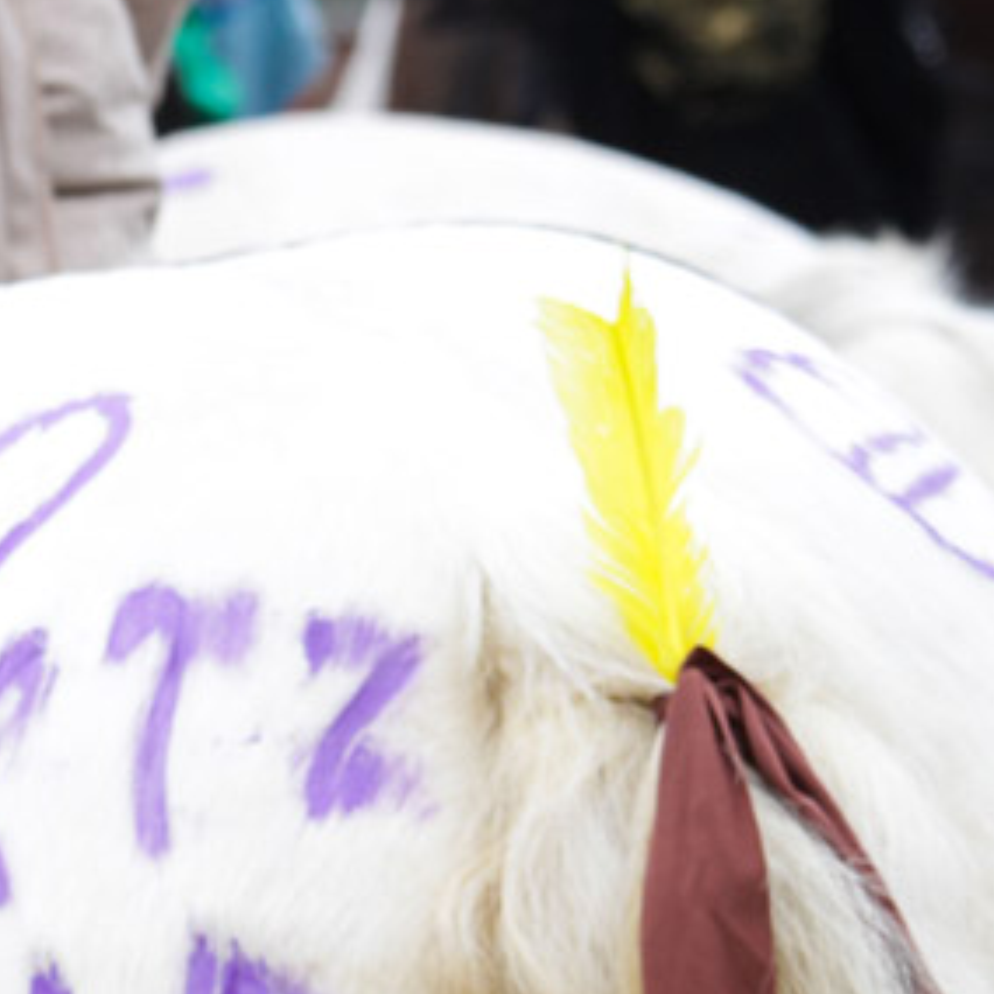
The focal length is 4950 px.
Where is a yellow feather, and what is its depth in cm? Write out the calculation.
Location: (631, 474)
Edges: (589, 313), (673, 680)
Size in the image = √((673 - 589)² + (680 - 313)²) = 376 px
Physical size ≈ 13.3 cm
Depth = focal length × physical size / size in the image = 4950 × 13.3 / 376 = 175.1 cm
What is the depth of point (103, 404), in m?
1.829
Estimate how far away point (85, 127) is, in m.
2.467
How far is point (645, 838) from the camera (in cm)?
167.3
